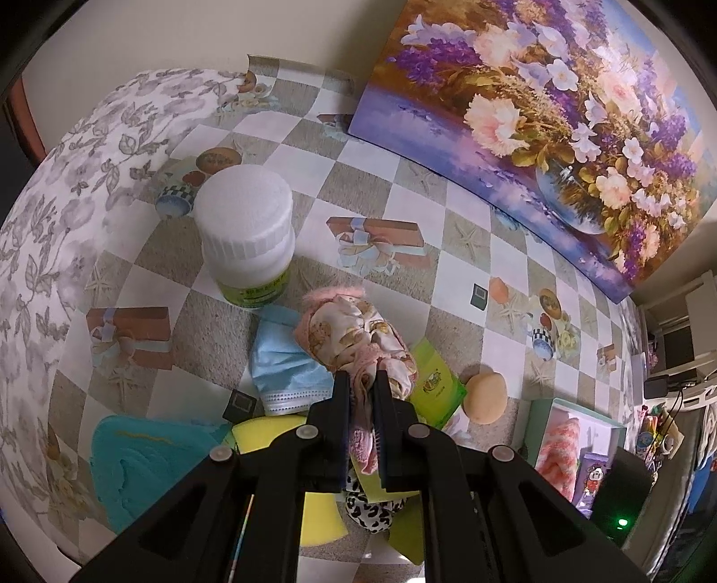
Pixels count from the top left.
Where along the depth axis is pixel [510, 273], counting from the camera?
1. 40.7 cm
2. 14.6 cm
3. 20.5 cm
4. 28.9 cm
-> 4
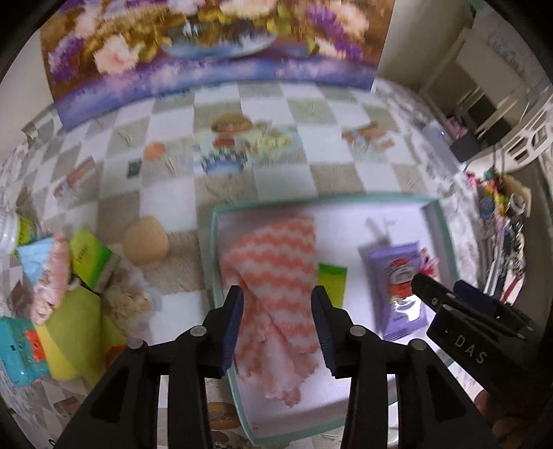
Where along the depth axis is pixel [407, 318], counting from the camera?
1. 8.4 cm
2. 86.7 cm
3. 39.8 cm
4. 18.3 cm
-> 4
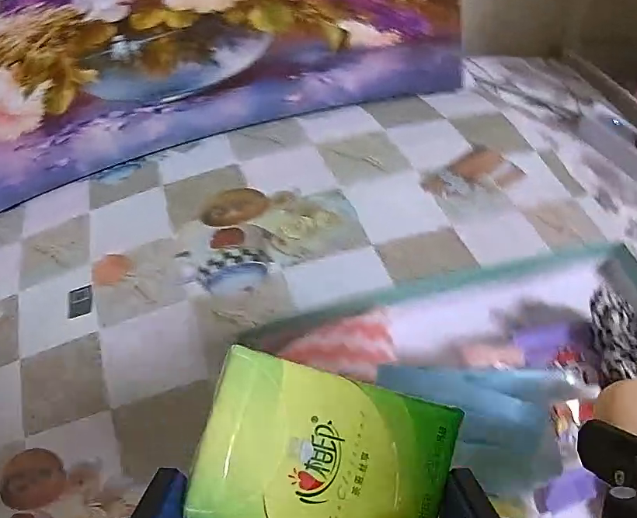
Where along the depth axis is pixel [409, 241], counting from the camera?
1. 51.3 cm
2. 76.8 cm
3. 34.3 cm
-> 3
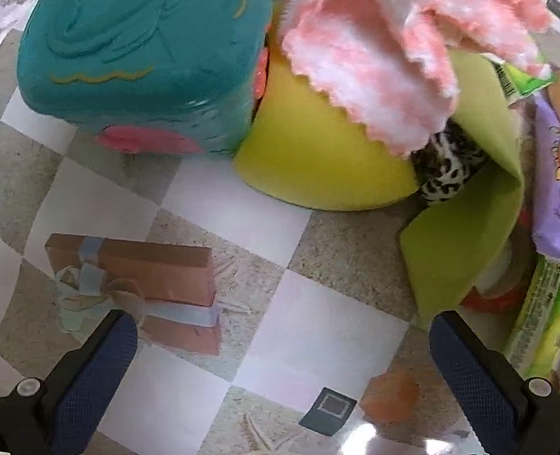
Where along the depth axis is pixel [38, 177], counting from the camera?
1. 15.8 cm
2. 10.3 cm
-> 1
